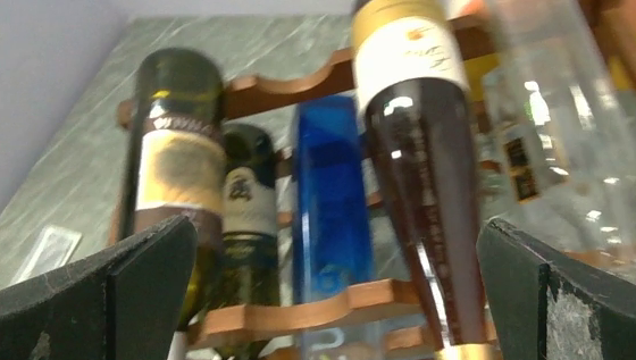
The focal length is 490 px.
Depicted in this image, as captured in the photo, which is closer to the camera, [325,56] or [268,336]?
[268,336]

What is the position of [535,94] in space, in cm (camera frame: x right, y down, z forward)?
(14.0, -5.5, 30.4)

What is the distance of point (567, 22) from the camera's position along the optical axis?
0.312m

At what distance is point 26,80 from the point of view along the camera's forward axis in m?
0.900

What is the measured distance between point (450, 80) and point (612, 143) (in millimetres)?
104

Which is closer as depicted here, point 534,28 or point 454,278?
point 454,278

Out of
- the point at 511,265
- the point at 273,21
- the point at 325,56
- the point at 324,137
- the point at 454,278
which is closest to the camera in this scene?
the point at 511,265

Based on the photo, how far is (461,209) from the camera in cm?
28.2

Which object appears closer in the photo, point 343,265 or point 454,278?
point 454,278

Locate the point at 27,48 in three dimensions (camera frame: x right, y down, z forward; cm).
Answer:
(-50.8, -23.2, 89.3)

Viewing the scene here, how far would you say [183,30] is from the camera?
0.964 meters

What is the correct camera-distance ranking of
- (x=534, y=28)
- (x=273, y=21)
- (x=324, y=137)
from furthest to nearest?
(x=273, y=21) > (x=324, y=137) > (x=534, y=28)

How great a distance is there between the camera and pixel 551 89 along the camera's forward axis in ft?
0.984

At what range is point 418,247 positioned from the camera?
28.4cm

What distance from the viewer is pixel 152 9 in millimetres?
1025

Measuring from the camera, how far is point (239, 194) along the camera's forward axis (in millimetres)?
456

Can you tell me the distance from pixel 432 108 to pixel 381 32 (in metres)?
0.071

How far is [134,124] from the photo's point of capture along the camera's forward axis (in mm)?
384

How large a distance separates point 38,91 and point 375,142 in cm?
81.9

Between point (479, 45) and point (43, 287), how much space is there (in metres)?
0.373

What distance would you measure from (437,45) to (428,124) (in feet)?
0.201

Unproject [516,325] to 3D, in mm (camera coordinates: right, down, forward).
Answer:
(46, 34, 112)

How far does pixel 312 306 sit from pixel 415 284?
73mm
